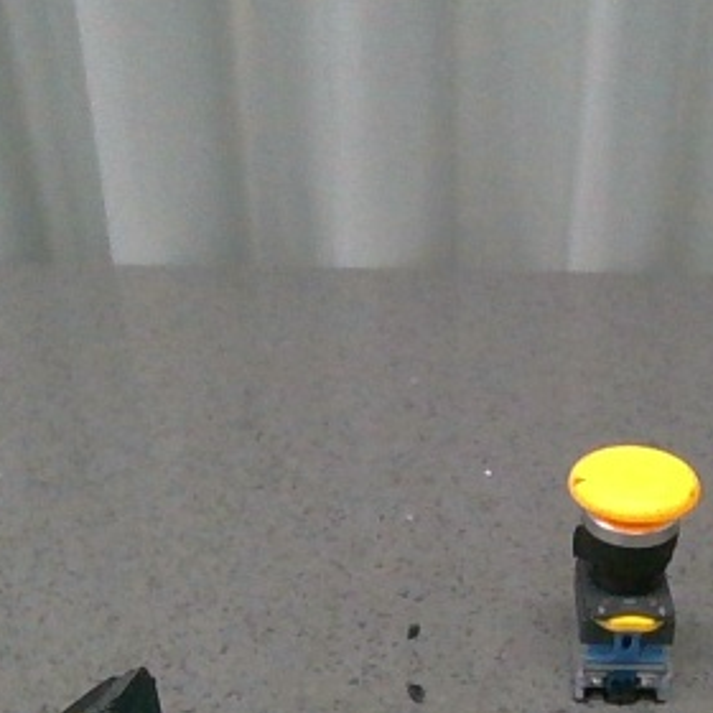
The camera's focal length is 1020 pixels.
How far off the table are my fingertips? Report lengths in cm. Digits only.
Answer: 15.3
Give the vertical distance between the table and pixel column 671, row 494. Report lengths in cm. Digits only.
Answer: 7.5
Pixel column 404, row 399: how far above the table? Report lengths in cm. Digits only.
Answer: 0.0
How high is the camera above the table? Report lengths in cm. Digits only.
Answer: 22.2
